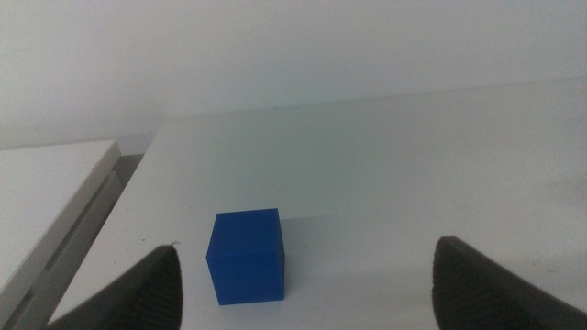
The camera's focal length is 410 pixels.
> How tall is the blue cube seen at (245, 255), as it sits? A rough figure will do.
2in
